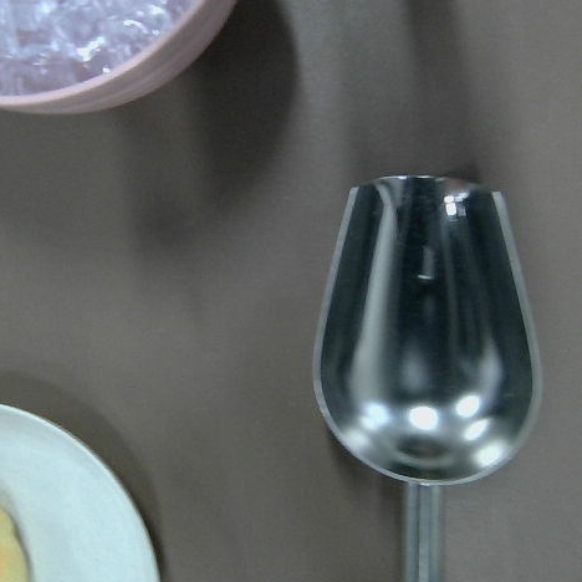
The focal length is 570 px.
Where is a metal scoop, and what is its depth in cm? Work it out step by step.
Location: (427, 337)
Edges: (315, 386), (540, 386)
Size in pixels = 540 - 315 = 225 px
Physical size: about 10.0 cm
Distance = focal length * physical size / size in pixels = 570 * 10.0 / 225 = 25.3 cm
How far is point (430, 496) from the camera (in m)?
0.252
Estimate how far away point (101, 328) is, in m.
0.319
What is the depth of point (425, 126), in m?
0.294
